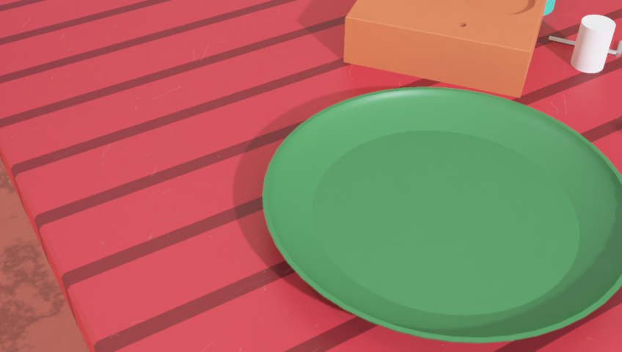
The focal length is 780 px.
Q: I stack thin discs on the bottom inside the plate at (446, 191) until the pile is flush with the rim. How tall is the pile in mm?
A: 12
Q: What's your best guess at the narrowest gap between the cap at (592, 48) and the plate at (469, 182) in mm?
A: 74
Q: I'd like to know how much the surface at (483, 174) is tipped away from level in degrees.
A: 0
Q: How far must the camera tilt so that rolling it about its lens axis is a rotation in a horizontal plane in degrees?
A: 49
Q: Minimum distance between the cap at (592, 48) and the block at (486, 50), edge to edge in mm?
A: 23
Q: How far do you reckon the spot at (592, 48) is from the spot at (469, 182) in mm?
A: 134
